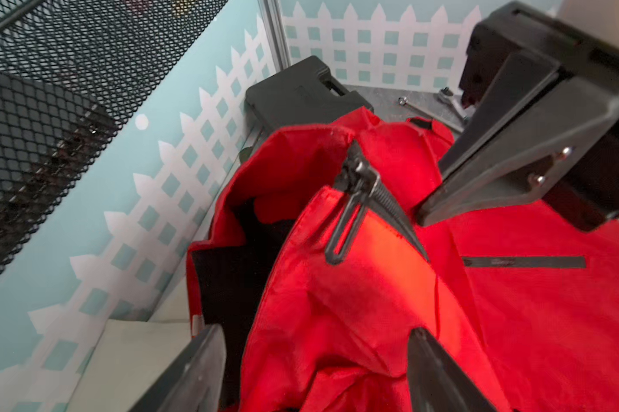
In the end effector frame, what up/down move lines me up with the zip at <368, 193>? Measure in inches.

1.4 in up

How far forward until the jaws are level with the zip at <368, 193>? Measure in inches.

1.1 in

